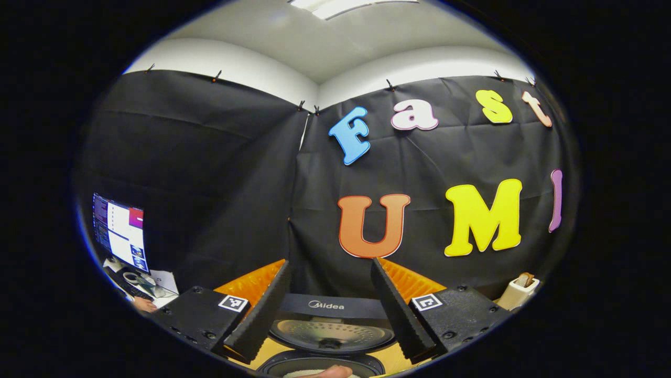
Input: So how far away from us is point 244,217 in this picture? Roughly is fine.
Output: Roughly 67 centimetres from the viewpoint.
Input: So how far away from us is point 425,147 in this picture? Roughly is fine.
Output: Roughly 58 centimetres from the viewpoint.
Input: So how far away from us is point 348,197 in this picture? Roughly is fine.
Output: Roughly 73 centimetres from the viewpoint.
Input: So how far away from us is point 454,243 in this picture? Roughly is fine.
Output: Roughly 44 centimetres from the viewpoint.
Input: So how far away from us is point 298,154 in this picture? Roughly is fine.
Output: Roughly 93 centimetres from the viewpoint.
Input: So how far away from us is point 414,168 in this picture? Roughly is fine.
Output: Roughly 60 centimetres from the viewpoint.
